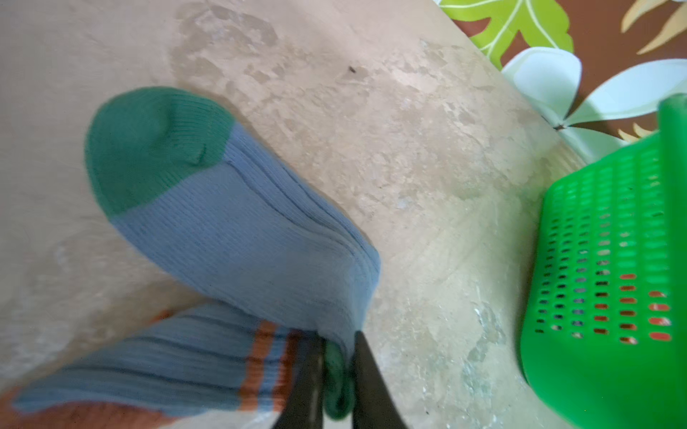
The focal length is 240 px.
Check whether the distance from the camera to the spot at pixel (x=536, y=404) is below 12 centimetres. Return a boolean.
false
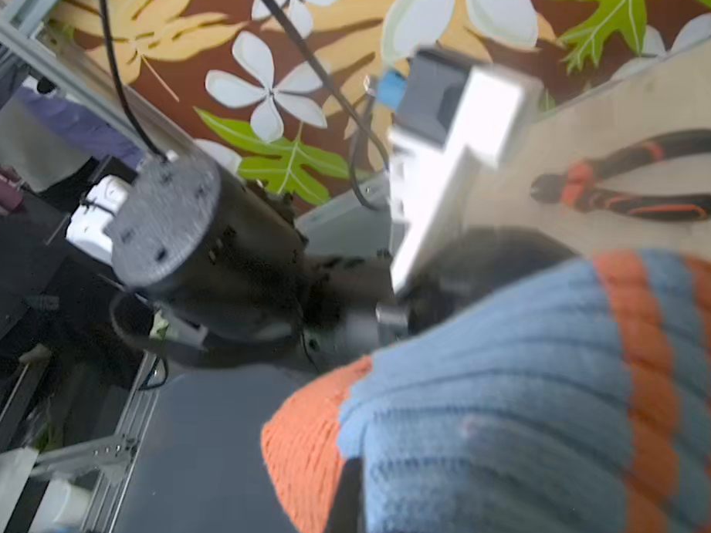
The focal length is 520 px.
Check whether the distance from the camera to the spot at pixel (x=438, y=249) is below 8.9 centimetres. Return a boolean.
false
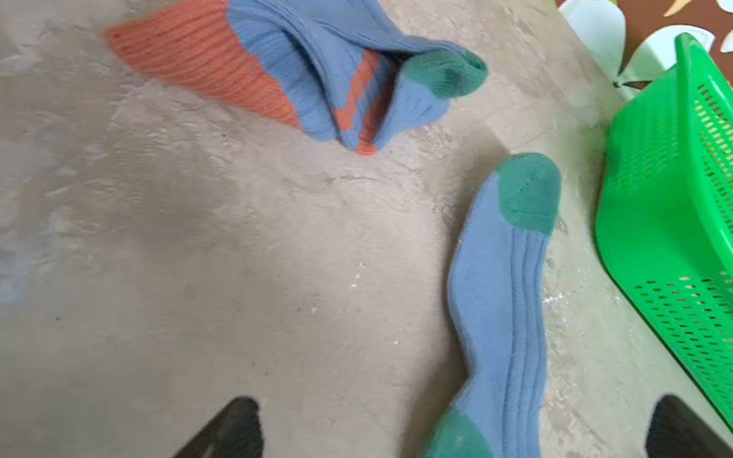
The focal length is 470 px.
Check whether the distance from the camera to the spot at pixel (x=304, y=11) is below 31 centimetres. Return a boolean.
true
